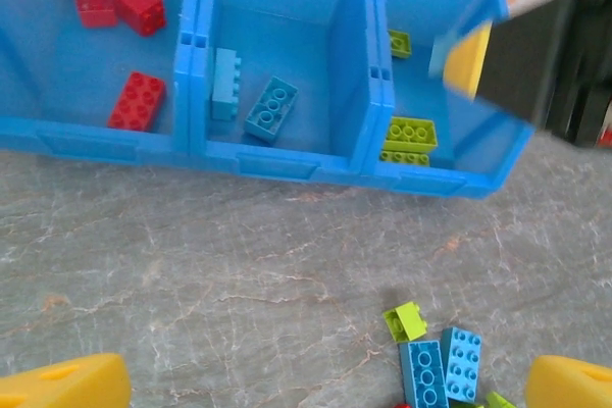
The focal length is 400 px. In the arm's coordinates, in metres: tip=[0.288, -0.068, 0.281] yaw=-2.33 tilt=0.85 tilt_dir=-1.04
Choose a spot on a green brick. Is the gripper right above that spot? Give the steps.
Green brick: at (406, 325)
Going straight down, the gripper lands at: (232, 375)
Error right in the picture ≈ 0.148 m
Error up in the picture ≈ 0.041 m
Picture right, in the arm's axes = (cos(yaw), sin(yaw)) = (cos(-2.33), sin(-2.33)) = (-0.688, -0.725)
Picture up, in the arm's axes = (-sin(yaw), cos(yaw)) = (0.725, -0.688)
Move = error right · picture right + error up · picture up = 0.148 · (-0.688, -0.725) + 0.041 · (0.725, -0.688) = (-0.072, -0.136) m
Goal = tip + move = (0.288, -0.068) + (-0.072, -0.136) = (0.216, -0.204) m
Length of the move = √((-0.072)² + (-0.136)²) = 0.154 m
Lined up (within 0.02 m)? 0.154 ≥ 0.02, so no
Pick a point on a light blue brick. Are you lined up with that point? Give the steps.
Light blue brick: at (422, 372)
Going straight down, the gripper lands at: (232, 375)
Error right in the picture ≈ 0.166 m
Error up in the picture ≈ 0.002 m
Picture right, in the arm's axes = (cos(yaw), sin(yaw)) = (cos(-2.33), sin(-2.33)) = (-0.688, -0.725)
Picture up, in the arm's axes = (-sin(yaw), cos(yaw)) = (0.725, -0.688)
Move = error right · picture right + error up · picture up = 0.166 · (-0.688, -0.725) + 0.002 · (0.725, -0.688) = (-0.113, -0.122) m
Goal = tip + move = (0.288, -0.068) + (-0.113, -0.122) = (0.175, -0.190) m
Length of the move = √((-0.113)² + (-0.122)²) = 0.166 m
Lined up (within 0.02 m)? 0.166 ≥ 0.02, so no
